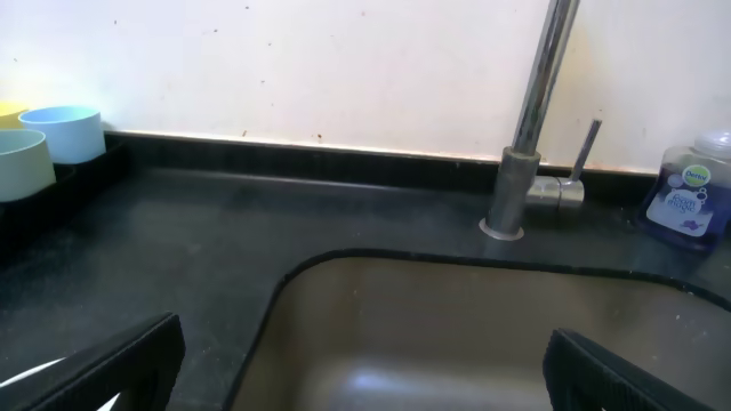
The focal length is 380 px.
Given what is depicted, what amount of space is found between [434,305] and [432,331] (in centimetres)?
3.0

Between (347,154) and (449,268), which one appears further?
(347,154)

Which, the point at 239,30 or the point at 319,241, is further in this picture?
the point at 239,30

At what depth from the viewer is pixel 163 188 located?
480 mm

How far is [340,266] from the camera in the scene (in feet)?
1.19

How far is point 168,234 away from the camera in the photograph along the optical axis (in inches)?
15.60

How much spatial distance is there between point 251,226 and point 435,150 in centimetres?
24.9

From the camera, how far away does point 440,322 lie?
32.4cm

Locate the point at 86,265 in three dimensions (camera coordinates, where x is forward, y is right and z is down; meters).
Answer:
(0.348, -0.260, 0.053)

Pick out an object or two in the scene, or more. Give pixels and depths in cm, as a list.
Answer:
- soap bottle (691, 187): 39.0 cm
- faucet (537, 114): 35.5 cm

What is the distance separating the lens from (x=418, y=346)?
0.30m

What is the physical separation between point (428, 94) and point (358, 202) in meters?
0.16

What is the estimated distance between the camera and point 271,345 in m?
0.29

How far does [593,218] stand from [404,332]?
0.993 feet

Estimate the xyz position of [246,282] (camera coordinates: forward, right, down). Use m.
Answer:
(0.338, -0.106, 0.066)

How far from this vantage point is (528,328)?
32.9 centimetres

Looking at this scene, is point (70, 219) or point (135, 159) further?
point (135, 159)

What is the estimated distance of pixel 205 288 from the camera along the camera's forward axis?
1.079 ft
